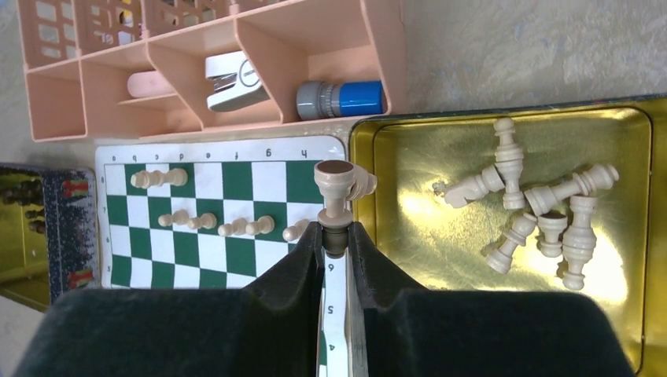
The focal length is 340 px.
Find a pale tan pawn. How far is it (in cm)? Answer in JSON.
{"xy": [263, 227], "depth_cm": 30.6}
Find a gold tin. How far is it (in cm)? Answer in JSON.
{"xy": [420, 151], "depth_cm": 25.0}
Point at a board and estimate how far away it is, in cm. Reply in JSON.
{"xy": [251, 182], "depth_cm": 31.9}
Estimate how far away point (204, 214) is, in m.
0.337
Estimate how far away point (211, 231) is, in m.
0.345
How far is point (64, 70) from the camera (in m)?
0.295
